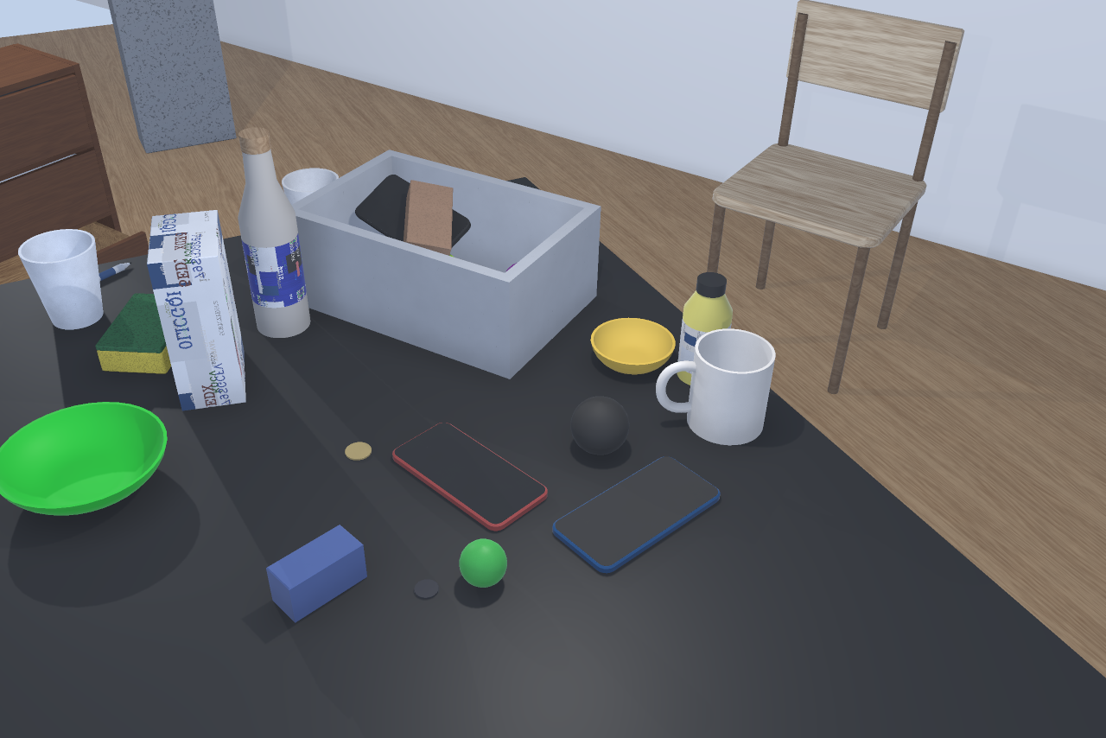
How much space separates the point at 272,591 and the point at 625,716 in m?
0.300

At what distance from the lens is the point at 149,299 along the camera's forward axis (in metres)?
1.153

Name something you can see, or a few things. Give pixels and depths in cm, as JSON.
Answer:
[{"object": "coin", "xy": [358, 451], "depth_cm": 99.3}, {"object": "phone", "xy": [635, 513], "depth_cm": 92.1}]

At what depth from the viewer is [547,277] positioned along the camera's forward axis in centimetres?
110.4

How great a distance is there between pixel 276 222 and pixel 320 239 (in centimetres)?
6.9

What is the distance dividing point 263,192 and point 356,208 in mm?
166

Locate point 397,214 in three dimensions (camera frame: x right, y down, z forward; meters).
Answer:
(-0.182, -0.180, 1.196)

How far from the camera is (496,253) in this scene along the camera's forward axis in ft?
4.163

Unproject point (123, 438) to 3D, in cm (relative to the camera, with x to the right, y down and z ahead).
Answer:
(-41.4, 6.7, 98.9)

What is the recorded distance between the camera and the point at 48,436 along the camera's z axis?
0.975m

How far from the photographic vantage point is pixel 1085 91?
291.1 cm

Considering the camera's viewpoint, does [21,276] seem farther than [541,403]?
Yes

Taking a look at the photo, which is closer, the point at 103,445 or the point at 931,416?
the point at 103,445

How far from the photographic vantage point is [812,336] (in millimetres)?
2902

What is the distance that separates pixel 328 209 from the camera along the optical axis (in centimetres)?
119.9

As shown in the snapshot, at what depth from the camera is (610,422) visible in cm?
96.4

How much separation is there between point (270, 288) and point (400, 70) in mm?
3452

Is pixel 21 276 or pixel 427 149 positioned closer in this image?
pixel 21 276
